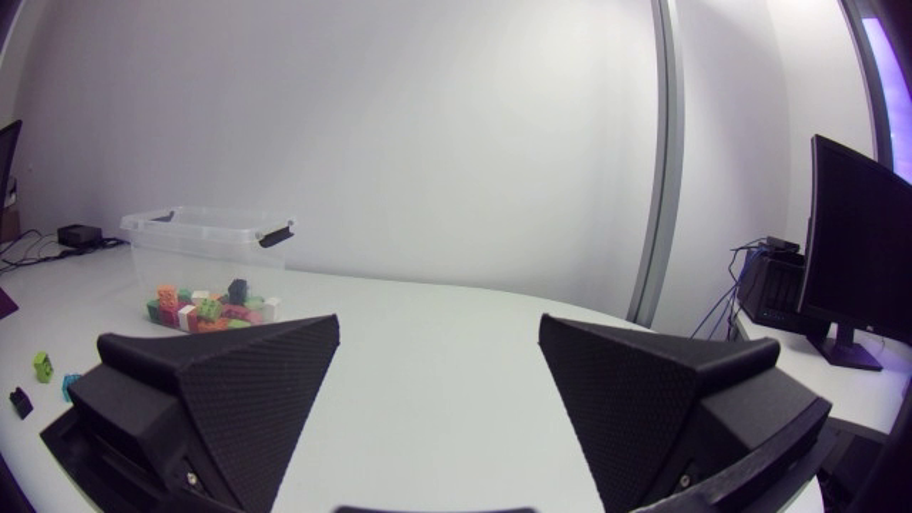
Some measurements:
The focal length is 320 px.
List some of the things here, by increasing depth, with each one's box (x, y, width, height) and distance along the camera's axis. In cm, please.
clear plastic bin: [121, 207, 175, 125], 35.4 cm
green toy block: [197, 299, 25, 23], 37.1 cm
colorful toy block: [160, 306, 20, 22], 37.1 cm
colorful toy block: [228, 279, 20, 26], 37.1 cm
colorful toy block: [178, 305, 19, 27], 37.2 cm
colorful toy block: [261, 298, 20, 24], 45.3 cm

